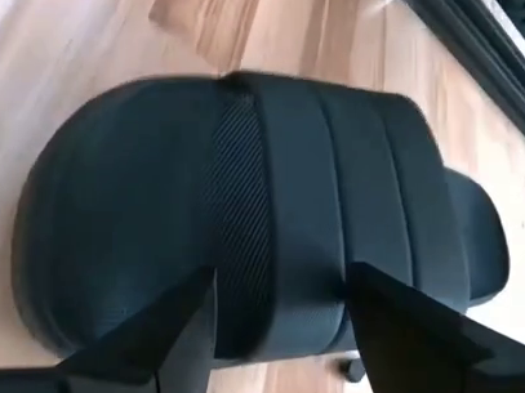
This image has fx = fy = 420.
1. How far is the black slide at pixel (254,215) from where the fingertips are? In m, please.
0.020 metres.
